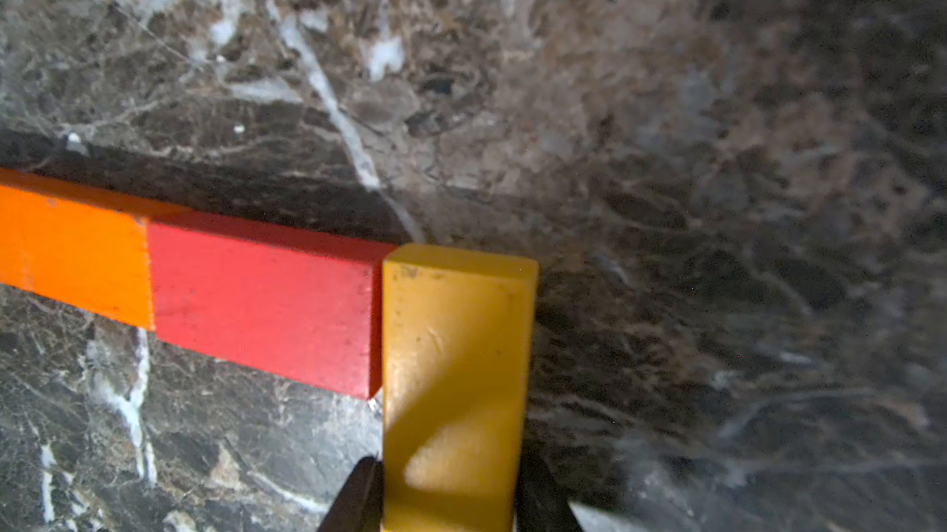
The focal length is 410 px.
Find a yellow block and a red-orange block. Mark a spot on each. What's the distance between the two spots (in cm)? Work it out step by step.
Yellow block: at (457, 296), depth ≈ 7.6 cm
Red-orange block: at (267, 296), depth ≈ 9.0 cm
Gap in the image plane ≈ 4.2 cm
Depth gap = 9.0 − 7.6 = 1.4 cm
Distance = √(gap in the image plane² + depth gap²) = √(4.2² + 1.4²) = 4.4 cm
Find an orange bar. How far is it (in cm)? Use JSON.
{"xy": [54, 238], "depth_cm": 10.8}
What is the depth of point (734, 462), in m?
0.082
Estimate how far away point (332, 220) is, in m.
0.098
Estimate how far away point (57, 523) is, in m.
0.167
